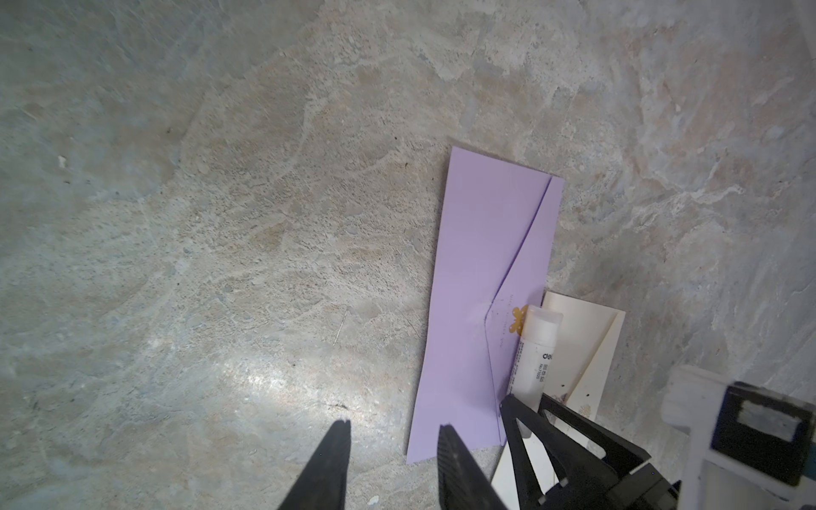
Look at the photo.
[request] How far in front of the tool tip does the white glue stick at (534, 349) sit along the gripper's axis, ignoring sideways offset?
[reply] 11.6 centimetres
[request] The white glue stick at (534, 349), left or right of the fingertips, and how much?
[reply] Right: 11.6 centimetres
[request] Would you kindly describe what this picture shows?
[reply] A purple envelope, a cream-coloured envelope and a small white tube lie on a mottled grey-brown stone-like surface, with black gripper fingers and part of a white device at the lower edge.
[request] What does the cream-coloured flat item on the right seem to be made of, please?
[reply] Paper
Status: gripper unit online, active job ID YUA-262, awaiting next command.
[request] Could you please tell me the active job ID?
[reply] The active job ID is YUA-262.
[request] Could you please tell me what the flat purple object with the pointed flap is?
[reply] A purple envelope
